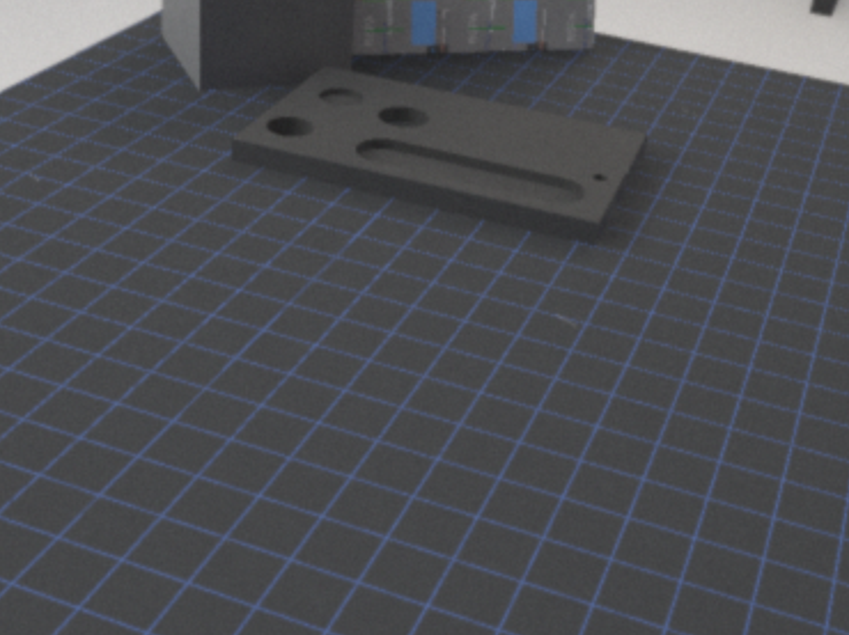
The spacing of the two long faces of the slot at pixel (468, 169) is 25 mm.
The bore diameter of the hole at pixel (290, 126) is 21 mm.
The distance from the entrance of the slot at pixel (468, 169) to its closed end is 5 mm.
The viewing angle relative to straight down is 59 deg.
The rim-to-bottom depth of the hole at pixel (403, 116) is 7 mm.
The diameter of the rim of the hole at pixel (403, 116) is 24 mm.
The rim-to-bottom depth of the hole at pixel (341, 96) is 3 mm.
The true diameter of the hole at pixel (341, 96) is 21 mm.
